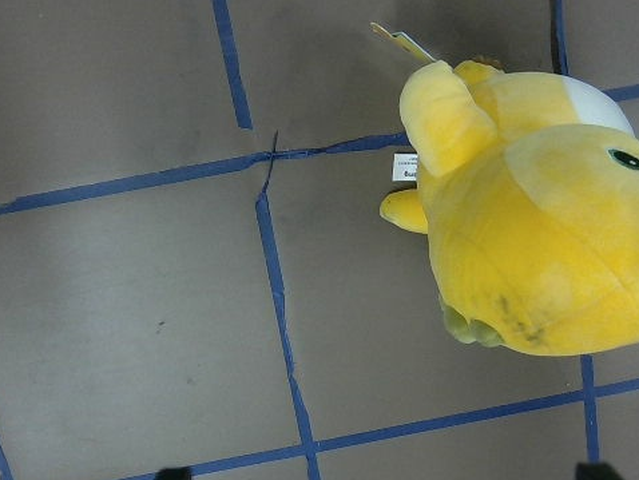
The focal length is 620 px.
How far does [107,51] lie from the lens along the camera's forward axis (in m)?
0.44

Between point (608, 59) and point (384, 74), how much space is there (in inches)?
6.55

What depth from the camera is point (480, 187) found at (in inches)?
11.21

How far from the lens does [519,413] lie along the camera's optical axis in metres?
0.51

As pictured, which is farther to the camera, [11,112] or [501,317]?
[11,112]

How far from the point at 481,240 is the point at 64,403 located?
0.36 m

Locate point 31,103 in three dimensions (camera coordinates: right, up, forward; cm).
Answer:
(-20.2, 9.6, 44.1)

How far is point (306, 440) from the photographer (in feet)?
1.64

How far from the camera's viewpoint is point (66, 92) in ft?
1.45

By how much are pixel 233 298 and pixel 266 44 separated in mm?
188

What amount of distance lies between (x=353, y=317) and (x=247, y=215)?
0.11m

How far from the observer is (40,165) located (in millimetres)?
449

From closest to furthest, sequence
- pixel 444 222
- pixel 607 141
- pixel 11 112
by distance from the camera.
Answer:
pixel 607 141, pixel 444 222, pixel 11 112

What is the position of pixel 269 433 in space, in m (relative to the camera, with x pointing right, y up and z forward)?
(-0.040, -0.157, 0.497)

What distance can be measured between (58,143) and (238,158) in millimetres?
128

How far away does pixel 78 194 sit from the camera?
0.45 m

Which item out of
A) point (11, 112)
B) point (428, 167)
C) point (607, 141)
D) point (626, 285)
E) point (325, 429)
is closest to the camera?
point (626, 285)

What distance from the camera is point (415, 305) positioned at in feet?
1.59

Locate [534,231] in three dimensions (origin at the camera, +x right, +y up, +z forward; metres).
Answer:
(0.090, 0.003, 0.260)

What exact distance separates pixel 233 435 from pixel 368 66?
30.4cm

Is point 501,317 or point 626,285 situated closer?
point 626,285

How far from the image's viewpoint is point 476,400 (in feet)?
1.64

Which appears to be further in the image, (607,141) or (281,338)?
(281,338)
